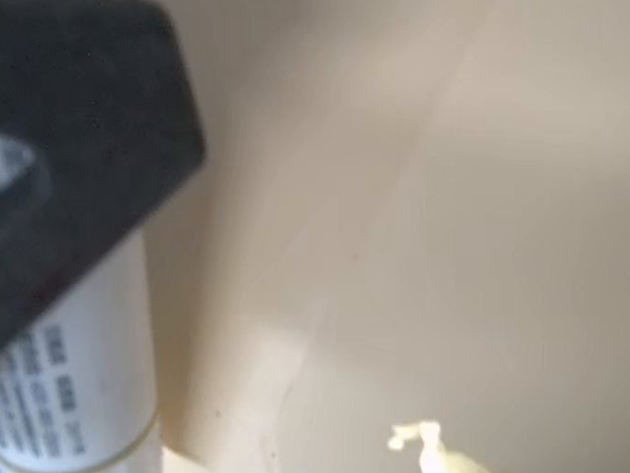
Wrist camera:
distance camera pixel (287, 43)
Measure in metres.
About 0.094 m.
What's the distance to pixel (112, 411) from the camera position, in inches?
About 3.2 in.
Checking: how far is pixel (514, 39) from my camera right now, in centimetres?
About 7.9 cm.
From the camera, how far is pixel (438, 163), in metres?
About 0.083 m.
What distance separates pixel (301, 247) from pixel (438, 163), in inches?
About 0.9 in.
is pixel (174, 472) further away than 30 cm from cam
No.
